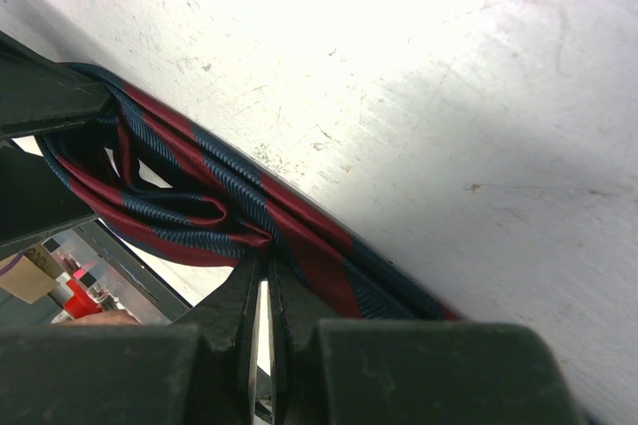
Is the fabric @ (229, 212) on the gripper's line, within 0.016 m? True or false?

False

